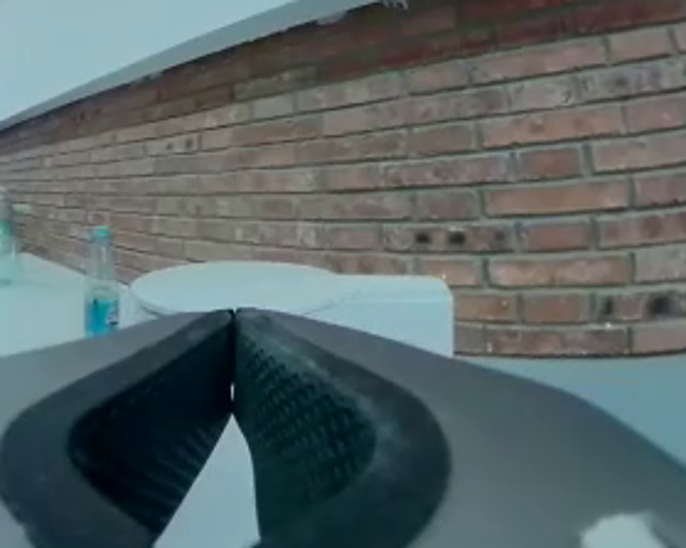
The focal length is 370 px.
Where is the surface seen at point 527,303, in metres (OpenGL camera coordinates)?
(0.309, -0.062, -0.657)

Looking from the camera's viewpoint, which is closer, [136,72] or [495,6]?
[495,6]

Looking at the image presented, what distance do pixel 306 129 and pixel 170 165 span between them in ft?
1.448

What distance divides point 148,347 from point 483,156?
654 mm

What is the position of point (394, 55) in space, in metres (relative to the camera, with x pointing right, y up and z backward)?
(0.120, 0.408, -0.647)

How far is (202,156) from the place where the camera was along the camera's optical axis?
87.9 cm

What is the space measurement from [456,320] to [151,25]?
98.6 centimetres

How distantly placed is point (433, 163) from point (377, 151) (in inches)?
4.37

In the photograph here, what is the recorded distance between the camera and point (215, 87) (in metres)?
0.826

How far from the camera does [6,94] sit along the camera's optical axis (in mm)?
1201

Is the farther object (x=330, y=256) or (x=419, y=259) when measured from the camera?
(x=330, y=256)

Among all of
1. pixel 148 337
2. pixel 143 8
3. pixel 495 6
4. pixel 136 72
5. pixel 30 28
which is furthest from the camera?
pixel 30 28

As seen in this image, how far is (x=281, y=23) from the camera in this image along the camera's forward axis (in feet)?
2.115

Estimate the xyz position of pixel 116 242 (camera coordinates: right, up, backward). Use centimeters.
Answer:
(-72.4, 6.3, -108.3)

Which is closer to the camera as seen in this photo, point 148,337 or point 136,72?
point 148,337

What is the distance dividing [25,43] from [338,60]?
5.254 ft

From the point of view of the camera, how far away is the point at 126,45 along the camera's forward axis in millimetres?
770

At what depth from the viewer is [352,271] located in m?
0.770

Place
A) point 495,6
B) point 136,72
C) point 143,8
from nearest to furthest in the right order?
1. point 495,6
2. point 143,8
3. point 136,72

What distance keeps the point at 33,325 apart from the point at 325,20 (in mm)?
933

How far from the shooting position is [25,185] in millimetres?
1395

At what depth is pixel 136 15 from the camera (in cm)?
73.7

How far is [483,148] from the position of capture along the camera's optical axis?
0.630 meters
